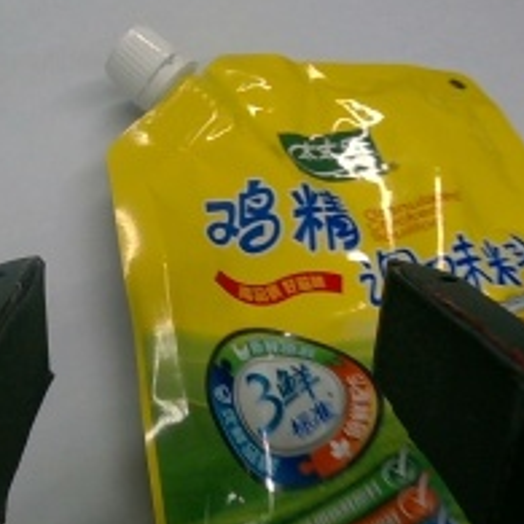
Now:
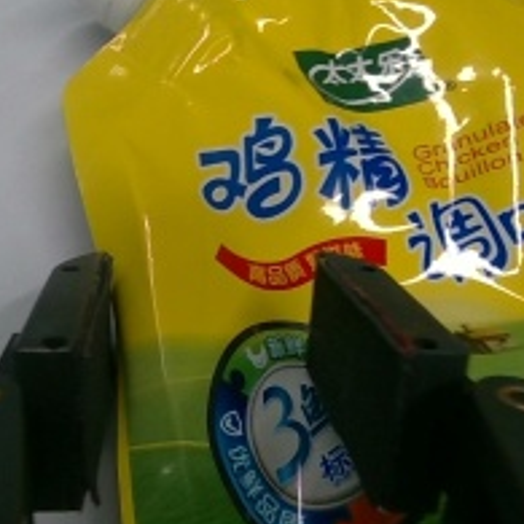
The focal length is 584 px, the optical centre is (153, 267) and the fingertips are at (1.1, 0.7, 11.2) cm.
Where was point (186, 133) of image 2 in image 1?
[196, 187]
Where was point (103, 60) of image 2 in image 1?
[137, 130]
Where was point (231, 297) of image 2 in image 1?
[224, 308]
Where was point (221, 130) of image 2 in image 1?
[222, 187]
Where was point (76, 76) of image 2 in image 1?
[116, 141]
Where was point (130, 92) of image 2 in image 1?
[156, 155]
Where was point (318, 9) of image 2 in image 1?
[297, 103]
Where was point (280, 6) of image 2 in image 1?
[269, 99]
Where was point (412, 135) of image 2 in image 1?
[364, 201]
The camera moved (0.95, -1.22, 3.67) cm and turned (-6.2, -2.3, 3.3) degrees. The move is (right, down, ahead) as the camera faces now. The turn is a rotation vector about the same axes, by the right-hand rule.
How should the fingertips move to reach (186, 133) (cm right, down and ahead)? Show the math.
In image 1: (196, 187)
Lens distortion: small
With the camera's turn undone = (196, 187) rotated by (6.2, 2.3, -3.3) degrees = (214, 118)
Parallax in x = 214 - 186 = 28 px
Pixels from centre = 214 - 153 = 61 px
Depth = (focal length * move right - pixels from centre * move ahead) / parallax = (584 * 0.95 - 61 * 3.67) / 28 = (554.8 - 223.87) / 28 = 330.93 / 28 = 11.8 cm
Right of the camera = (x - centre x) * depth / focal length = (186 - 153) * 11.8 / 584 = 0.7 cm
Down from the camera = (y - centre y) * depth / focal length = (133 - 267) * 11.8 / 584 = -2.7 cm
Offset = (right, down, depth) - fingertips = (0.7, -2.7, 11.8) - (1.1, 0.7, 11.2) = (-0.4, -3.4, 0.6) cm
If I closed now, would that point be between the fingertips? no
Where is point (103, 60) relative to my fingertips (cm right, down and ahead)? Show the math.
In image 1: (137, 130)
Lens distortion: small
With the camera's turn undone = (137, 130) rotated by (6.2, 2.3, -3.3) degrees = (150, 62)
Parallax in x = 150 - 103 = 47 px
Pixels from centre = 150 - 153 = -3 px
Depth = (focal length * move right - pixels from centre * move ahead) / parallax = (584 * 0.95 - (-3) * 3.67) / 47 = (554.8 - (-11.01)) / 47 = 565.81 / 47 = 12.0 cm
Right of the camera = (x - centre x) * depth / focal length = (103 - 153) * 12.0 / 584 = -1.0 cm
Down from the camera = (y - centre y) * depth / focal length = (60 - 267) * 12.0 / 584 = -4.3 cm
Offset = (right, down, depth) - fingertips = (-1.0, -4.3, 12.0) - (1.1, 0.7, 11.2) = (-2.1, -5.0, 0.8) cm
If I closed now, would that point be between the fingertips? no
